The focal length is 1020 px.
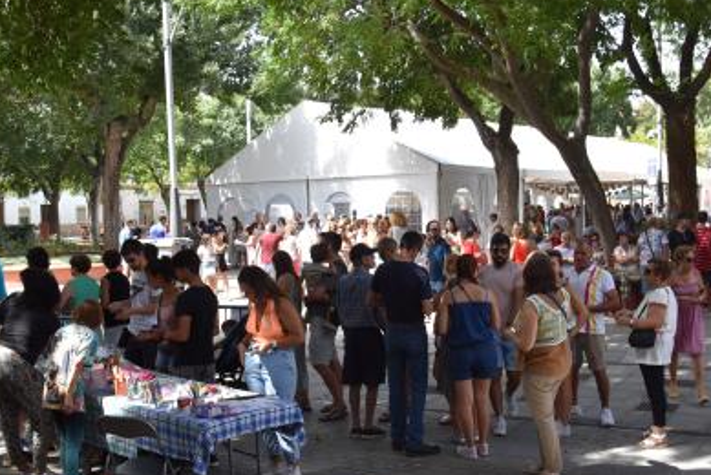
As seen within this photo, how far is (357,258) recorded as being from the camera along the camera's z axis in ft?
29.0

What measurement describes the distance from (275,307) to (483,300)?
1.59 m

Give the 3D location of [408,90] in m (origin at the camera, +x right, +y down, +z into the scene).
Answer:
(1.13, -3.12, 21.82)

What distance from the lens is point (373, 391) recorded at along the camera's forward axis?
8.73m

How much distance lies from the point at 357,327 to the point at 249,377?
1199 mm

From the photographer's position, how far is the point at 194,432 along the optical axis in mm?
6090

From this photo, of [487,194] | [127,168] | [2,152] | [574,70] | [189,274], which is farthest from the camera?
[127,168]

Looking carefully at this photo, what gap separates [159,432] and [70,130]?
2860 centimetres

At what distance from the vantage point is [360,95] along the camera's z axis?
22157mm

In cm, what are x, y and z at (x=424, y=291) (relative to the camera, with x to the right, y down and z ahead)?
(54, 42, 797)

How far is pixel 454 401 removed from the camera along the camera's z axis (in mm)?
8204

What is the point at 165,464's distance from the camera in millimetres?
6256

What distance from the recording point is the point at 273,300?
303 inches

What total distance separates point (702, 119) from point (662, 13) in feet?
138

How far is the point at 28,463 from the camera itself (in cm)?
770

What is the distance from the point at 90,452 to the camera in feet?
25.6

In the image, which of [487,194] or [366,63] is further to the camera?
[487,194]

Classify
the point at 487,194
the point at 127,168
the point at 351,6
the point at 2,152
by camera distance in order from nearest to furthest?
the point at 351,6 < the point at 487,194 < the point at 2,152 < the point at 127,168

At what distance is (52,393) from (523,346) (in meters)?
3.24

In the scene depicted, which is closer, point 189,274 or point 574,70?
point 189,274

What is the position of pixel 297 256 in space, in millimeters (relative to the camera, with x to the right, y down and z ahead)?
(-1040, 343, 18141)

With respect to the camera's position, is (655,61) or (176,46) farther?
(176,46)

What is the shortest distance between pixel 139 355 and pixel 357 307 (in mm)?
2132
